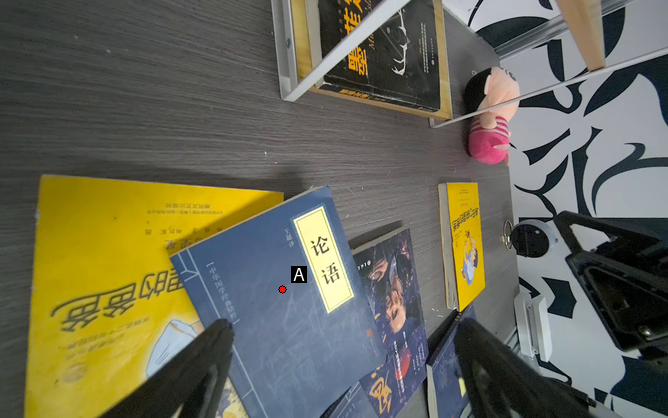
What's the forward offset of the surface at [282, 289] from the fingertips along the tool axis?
Around 0.085 metres to go.
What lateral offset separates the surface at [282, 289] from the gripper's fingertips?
Looks like 0.049 metres to the left.
